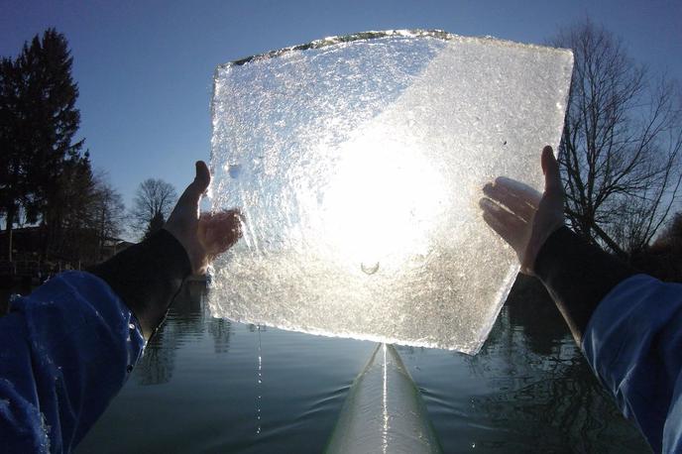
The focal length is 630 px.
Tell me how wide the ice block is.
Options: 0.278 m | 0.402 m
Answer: 0.402 m
